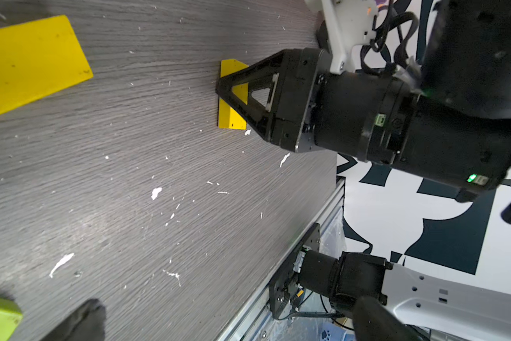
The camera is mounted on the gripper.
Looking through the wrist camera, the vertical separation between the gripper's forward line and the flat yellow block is 7.3 centimeters up.
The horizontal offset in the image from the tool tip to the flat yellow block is 9.8 centimeters left.
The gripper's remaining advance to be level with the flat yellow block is 5.9 centimeters.
